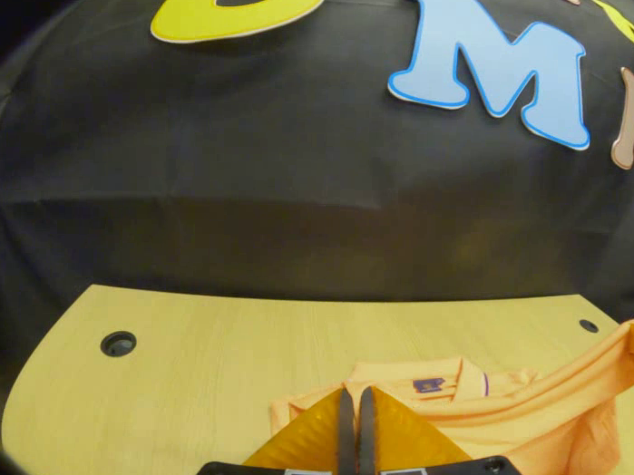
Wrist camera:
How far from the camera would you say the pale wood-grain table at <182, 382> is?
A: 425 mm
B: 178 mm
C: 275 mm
C
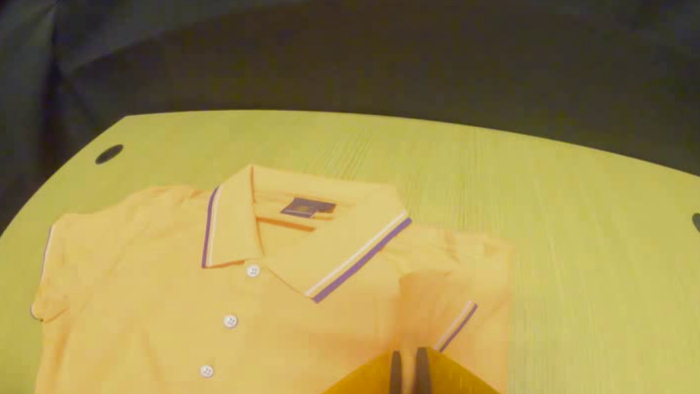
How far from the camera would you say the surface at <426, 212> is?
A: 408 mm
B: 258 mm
B
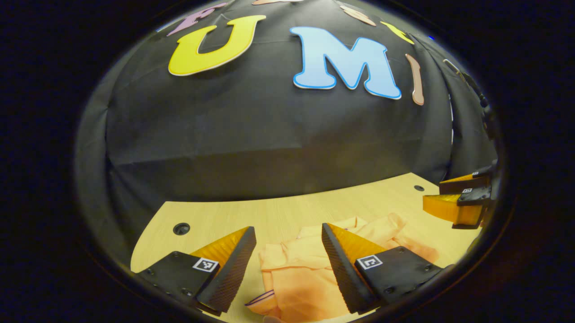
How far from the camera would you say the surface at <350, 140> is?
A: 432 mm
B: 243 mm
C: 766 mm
A
